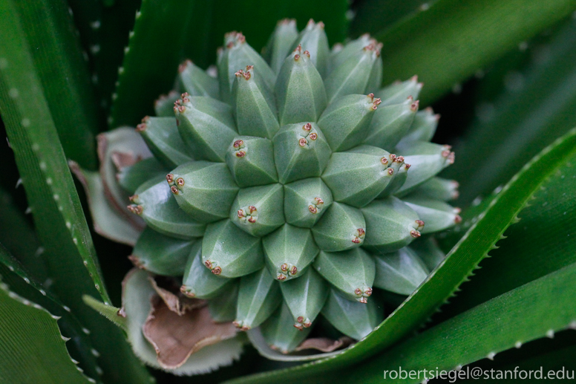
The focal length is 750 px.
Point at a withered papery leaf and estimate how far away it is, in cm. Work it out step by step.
Pixel: (182, 333)
Edge pixels: (142, 333), (236, 331)
Size in the image = sqrt((236 - 142)^2 + (333 - 331)^2) = 94 px
Actual size: about 4.0 cm
Distance = focal length * actual size / size in the image = 750 * 4.0 / 94 = 31.9 cm
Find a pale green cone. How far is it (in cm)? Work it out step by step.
Pixel: (299, 89)
Edge pixels: (298, 45), (300, 121)
Size in the image = sqrt((300 - 298)^2 + (121 - 45)^2) = 76 px
Actual size: about 3.0 cm
Distance = focal length * actual size / size in the image = 750 * 3.0 / 76 = 29.6 cm
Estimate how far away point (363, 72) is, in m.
0.312
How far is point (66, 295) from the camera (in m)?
0.321
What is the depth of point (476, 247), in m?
0.276
